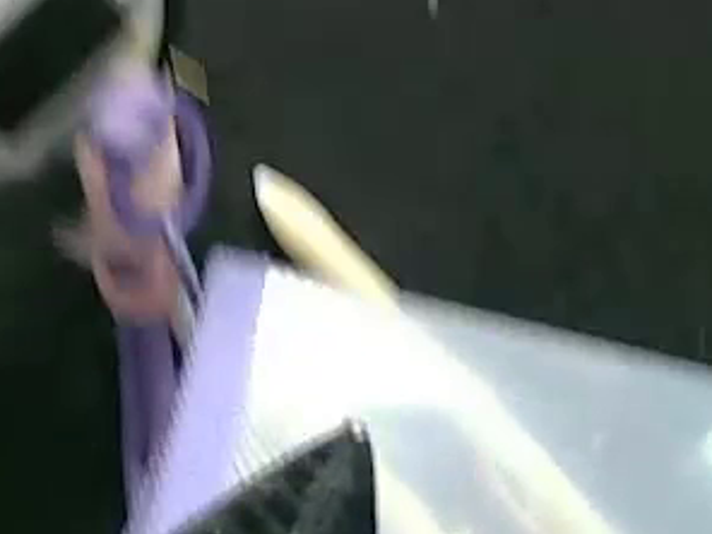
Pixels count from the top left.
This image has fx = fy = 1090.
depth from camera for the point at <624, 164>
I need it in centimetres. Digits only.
28.4

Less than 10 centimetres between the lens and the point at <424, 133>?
nope

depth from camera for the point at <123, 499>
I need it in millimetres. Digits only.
227

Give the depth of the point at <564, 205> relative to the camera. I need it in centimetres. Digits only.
27.4

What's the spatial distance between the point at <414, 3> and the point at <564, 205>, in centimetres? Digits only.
7.9

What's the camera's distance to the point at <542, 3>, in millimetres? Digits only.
316

